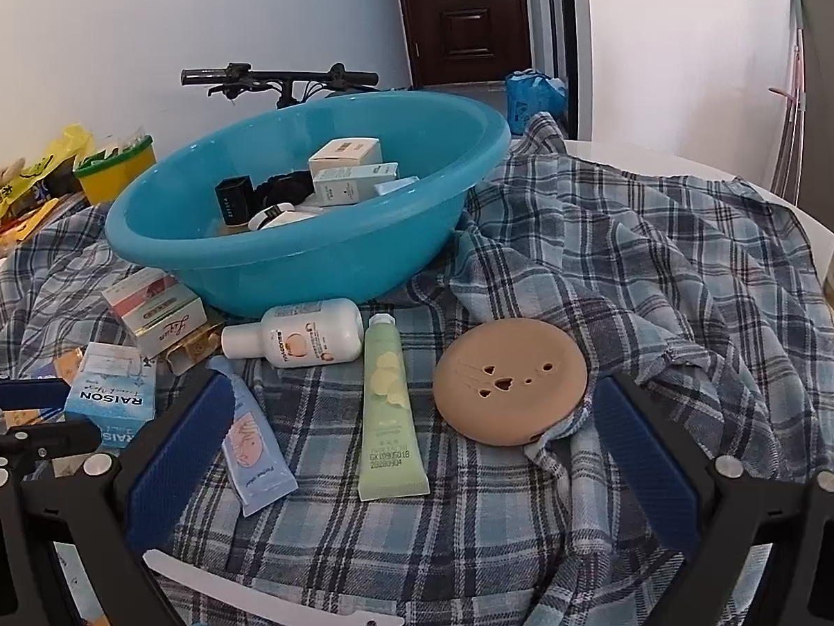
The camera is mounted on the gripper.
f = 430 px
Ranked by vertical place in the image, with rank 1 nearest the top edge, which of the light blue tube seen at (264,479) or the white bottle seen at (322,332) has the lower-numbered rank?

the white bottle

Of the two ends of the x-interval covering the light blue tube seen at (264,479) and the round tan disc, which, right or left, is set by the round tan disc?

right

To grab the white bottle seen at (322,332) from the side while staying clear of the round tan disc, approach from its right or left side, camera's view?

left

Passing an item from the spot of the light blue tube seen at (264,479) to the spot of the green tube seen at (391,470), which image direction does it move: left or right?

right

